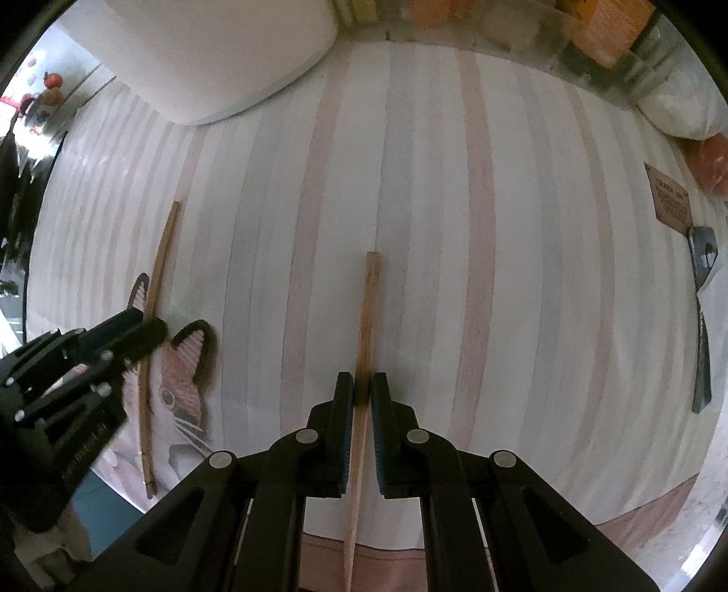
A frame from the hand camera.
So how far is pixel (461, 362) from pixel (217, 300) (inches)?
5 inches
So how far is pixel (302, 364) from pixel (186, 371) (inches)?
3 inches
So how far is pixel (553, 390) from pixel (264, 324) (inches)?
5 inches
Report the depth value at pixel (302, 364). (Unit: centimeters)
12 centimeters
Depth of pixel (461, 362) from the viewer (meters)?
0.11 meters
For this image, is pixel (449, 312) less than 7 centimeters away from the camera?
No
